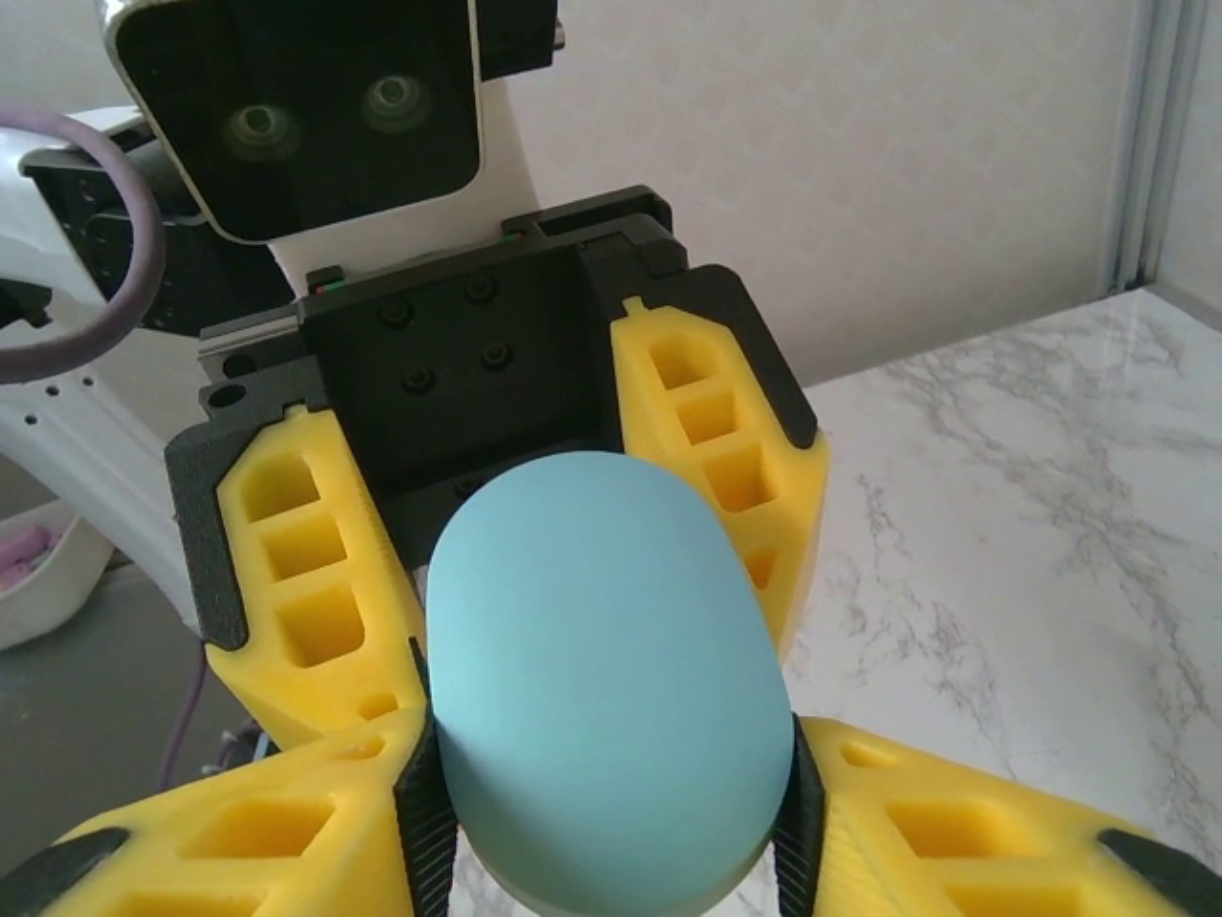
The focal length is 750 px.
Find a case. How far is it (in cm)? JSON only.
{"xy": [602, 688], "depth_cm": 8.4}
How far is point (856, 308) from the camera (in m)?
0.749
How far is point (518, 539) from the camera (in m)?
0.096
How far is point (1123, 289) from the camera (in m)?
0.753
